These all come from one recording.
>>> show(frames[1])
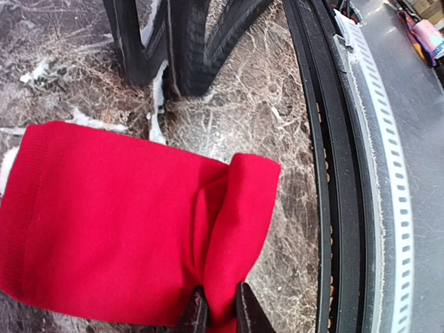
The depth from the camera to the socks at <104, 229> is 85 millimeters.
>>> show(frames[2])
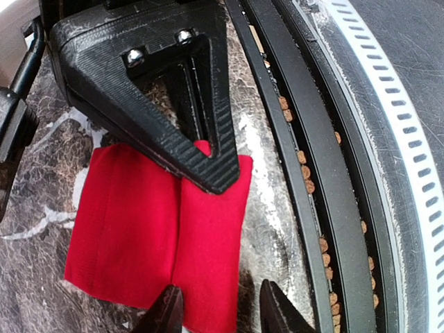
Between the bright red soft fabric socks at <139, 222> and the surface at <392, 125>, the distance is 169 millimeters.
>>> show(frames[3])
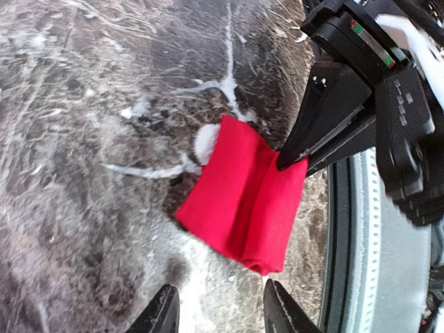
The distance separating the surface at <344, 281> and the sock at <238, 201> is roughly 156 millimeters.
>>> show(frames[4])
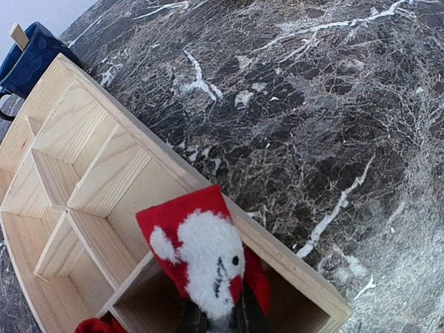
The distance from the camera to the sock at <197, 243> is 71 millimeters.
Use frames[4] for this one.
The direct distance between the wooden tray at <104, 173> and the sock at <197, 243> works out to 108 millimeters.
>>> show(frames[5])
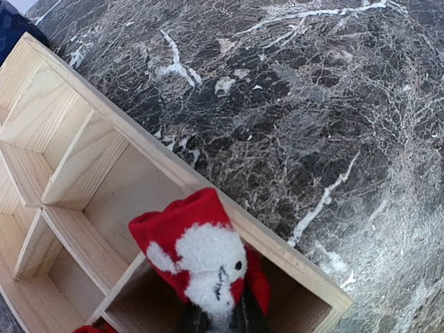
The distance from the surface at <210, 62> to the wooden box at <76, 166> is 116 millimeters.
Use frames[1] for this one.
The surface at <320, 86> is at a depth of 167 millimeters.
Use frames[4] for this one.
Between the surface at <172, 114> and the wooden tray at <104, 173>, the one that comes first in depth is the wooden tray at <104, 173>.
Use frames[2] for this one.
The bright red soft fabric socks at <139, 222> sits 104 millimeters from the camera.
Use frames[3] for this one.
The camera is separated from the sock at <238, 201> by 139 millimeters.
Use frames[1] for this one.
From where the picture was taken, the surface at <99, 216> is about 85 millimeters away.
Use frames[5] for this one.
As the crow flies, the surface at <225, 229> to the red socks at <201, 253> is 10 millimeters.
